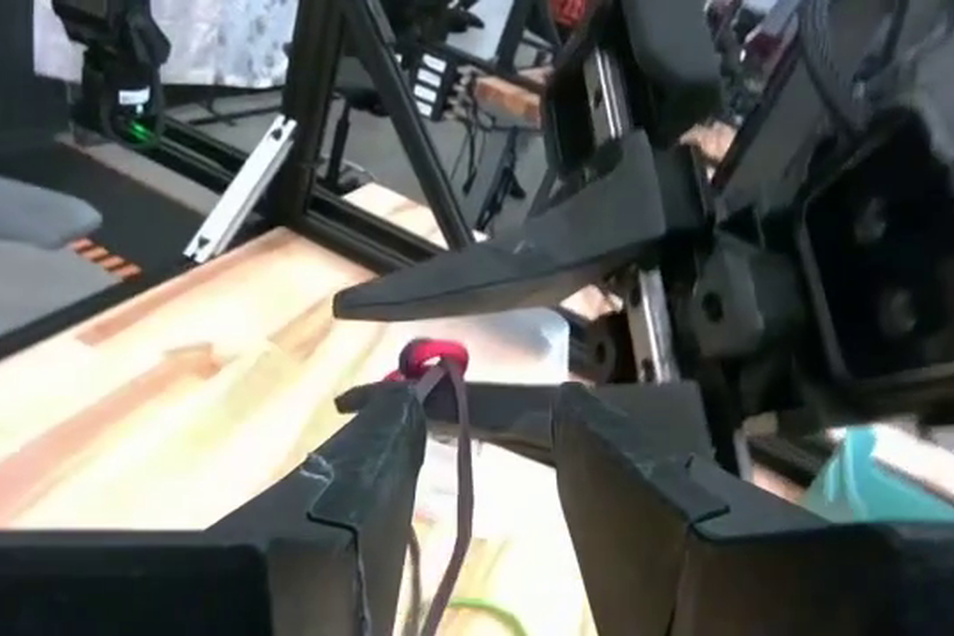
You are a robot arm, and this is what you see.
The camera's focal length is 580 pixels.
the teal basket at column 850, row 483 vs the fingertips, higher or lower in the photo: Lower.
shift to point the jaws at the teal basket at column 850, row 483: 26.4 centimeters to the right / 18.6 centimeters down.
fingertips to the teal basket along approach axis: 22.2 centimeters.
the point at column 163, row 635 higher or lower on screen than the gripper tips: Lower.
